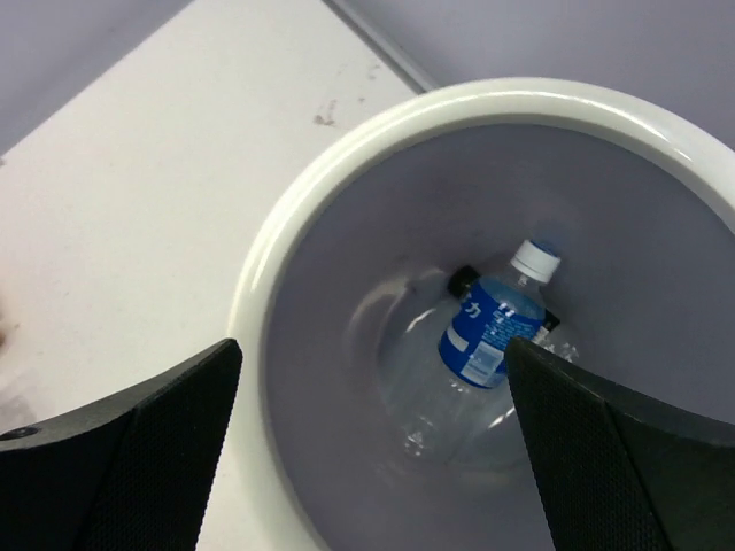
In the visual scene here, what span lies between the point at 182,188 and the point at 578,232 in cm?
43.8

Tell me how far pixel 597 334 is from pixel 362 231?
224 mm

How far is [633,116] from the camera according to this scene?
197mm

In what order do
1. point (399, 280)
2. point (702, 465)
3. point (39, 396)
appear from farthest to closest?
1. point (39, 396)
2. point (399, 280)
3. point (702, 465)

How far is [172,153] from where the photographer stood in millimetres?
541

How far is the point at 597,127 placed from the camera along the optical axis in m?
0.204

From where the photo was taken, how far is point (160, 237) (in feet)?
1.713

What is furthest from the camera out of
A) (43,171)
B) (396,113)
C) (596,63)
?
(43,171)

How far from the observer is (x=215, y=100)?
0.547 meters

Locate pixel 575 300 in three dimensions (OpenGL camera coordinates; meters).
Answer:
(0.163, -0.014, -0.369)

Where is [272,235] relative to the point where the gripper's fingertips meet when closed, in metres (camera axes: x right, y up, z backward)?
(-0.046, 0.039, -0.055)

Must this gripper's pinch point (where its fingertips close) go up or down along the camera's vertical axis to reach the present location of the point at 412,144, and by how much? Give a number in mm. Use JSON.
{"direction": "up", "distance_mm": 85}

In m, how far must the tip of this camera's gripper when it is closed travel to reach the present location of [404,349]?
0.317

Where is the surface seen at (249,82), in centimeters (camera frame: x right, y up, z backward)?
(-15.4, 24.4, -54.6)

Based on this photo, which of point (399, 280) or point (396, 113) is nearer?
point (396, 113)

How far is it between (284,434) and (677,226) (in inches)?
8.69

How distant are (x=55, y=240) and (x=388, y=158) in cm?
50.7

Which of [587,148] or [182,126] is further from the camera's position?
[182,126]

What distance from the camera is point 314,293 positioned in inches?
10.23

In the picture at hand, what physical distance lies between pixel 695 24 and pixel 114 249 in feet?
1.879

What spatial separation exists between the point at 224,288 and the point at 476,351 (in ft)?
0.962

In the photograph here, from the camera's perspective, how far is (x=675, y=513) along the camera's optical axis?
0.217ft

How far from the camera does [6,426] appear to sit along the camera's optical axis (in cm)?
50.3

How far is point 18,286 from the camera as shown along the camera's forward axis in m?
0.534

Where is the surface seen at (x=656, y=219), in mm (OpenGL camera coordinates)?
(148, 33, -236)

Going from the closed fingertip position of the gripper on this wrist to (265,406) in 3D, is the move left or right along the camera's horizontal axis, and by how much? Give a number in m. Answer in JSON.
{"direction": "left", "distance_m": 0.047}

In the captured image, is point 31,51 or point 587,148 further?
point 31,51
